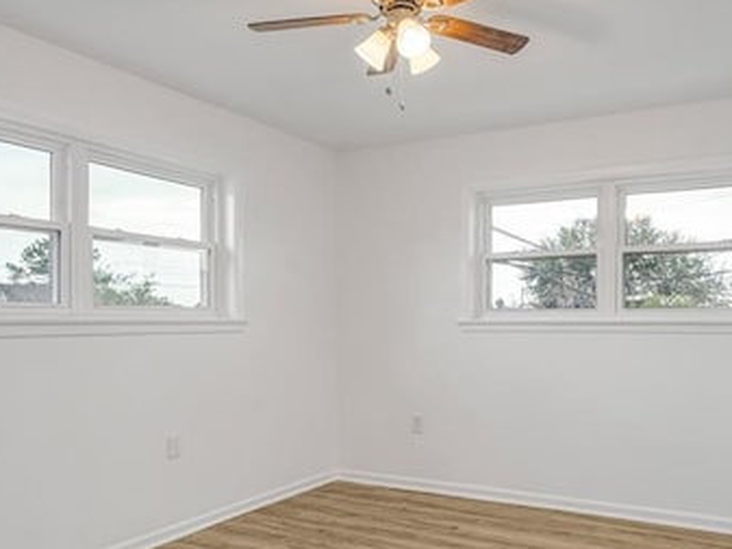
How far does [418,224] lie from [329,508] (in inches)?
78.1

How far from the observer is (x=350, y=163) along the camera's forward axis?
4.83m

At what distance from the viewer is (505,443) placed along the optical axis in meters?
4.02

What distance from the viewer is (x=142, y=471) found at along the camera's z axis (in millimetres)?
3461

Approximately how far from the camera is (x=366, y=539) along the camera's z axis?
3.39 meters

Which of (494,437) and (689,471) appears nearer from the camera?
(689,471)

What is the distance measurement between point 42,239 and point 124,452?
1.11 m

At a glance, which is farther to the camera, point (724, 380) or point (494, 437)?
point (494, 437)

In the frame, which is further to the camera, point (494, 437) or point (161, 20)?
point (494, 437)

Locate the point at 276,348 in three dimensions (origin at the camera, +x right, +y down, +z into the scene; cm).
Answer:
(-57, 50, 432)

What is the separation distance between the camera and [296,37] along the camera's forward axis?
2953 mm

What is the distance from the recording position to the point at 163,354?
11.9ft

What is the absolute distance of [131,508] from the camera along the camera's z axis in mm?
3391

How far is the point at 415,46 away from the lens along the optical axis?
2170 mm

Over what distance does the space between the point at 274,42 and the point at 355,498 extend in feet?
9.20

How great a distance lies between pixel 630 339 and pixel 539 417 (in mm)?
766

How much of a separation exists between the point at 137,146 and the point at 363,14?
156 centimetres

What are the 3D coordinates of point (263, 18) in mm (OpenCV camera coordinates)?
(-400, -1051, 2802)

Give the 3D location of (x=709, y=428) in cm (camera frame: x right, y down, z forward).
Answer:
(194, 87, 332)

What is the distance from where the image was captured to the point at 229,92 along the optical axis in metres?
3.72

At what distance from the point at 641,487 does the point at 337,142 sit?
3056mm
